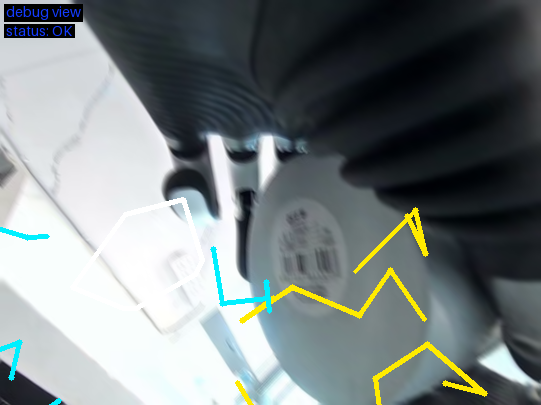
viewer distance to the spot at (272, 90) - 6.5 centimeters.
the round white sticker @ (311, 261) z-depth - 9.4 centimeters.
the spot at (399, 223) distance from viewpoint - 6.2 centimeters.
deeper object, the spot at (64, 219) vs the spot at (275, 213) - The spot at (64, 219).
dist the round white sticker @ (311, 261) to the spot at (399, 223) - 3.9 centimeters.
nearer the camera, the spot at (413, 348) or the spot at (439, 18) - The spot at (439, 18).
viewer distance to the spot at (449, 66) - 4.0 centimeters.
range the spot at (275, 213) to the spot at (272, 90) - 5.2 centimeters.
